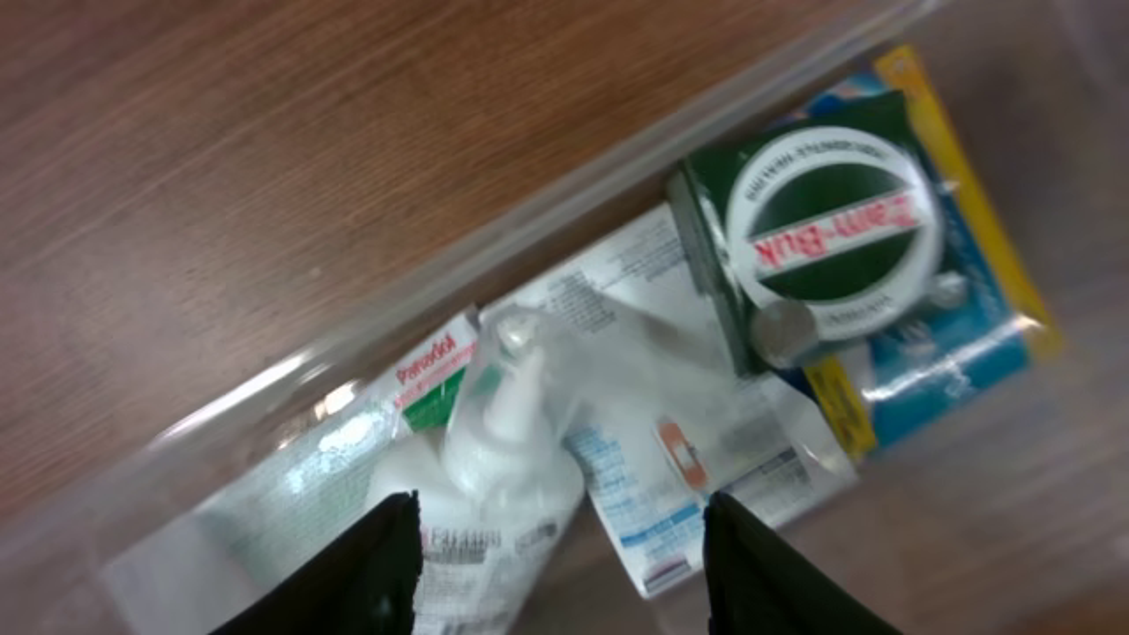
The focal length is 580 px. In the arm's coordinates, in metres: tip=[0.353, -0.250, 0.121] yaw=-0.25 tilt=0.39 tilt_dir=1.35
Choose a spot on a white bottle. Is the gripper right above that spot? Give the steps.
White bottle: at (491, 473)
Going straight down, the gripper lands at: (567, 414)
Error right in the picture ≈ -0.020 m
Error up in the picture ≈ -0.013 m
Picture right, in the arm's axes = (cos(yaw), sin(yaw)) = (cos(-0.25), sin(-0.25)) = (0.969, -0.247)
Picture up, in the arm's axes = (-sin(yaw), cos(yaw)) = (0.247, 0.969)
Move = error right * picture right + error up * picture up = -0.020 * (0.969, -0.247) + (-0.013) * (0.247, 0.969) = (-0.023, -0.008) m
New position = tip + move = (0.353, -0.250) + (-0.023, -0.008) = (0.330, -0.258) m
Distance to move = sqrt((-0.023)^2 + (-0.008)^2) = 0.024 m
Lined up (within 0.02 m)? 0.024 >= 0.02, so no
